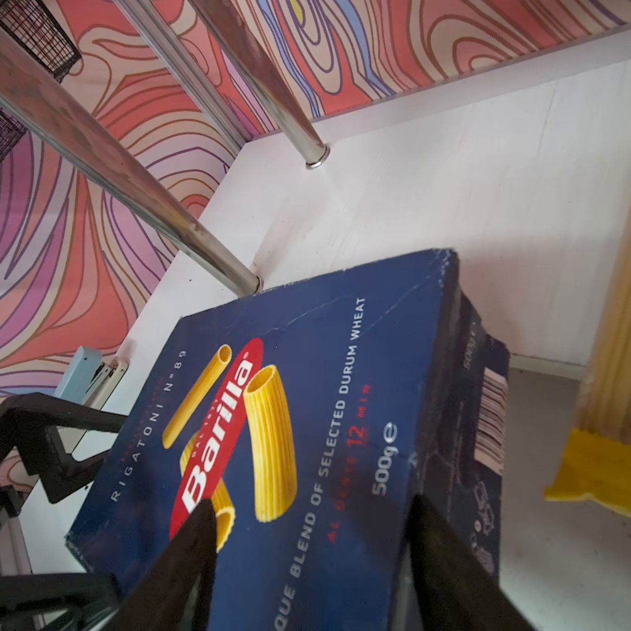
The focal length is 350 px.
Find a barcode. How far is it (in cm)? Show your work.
Location: (488, 454)
Edges: (488, 467), (493, 371)
Apparent size = √((493 − 488)² + (467 − 371)²) = 96 px
True size ≈ 3.1 cm
Depth = focal length × true size ÷ apparent size = 350 × 3.1 ÷ 96 = 11.3 cm
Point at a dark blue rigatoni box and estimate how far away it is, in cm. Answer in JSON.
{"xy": [379, 349], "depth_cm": 11.9}
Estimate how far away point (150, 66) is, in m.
0.625
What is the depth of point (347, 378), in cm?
12.2
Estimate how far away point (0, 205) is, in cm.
51.8
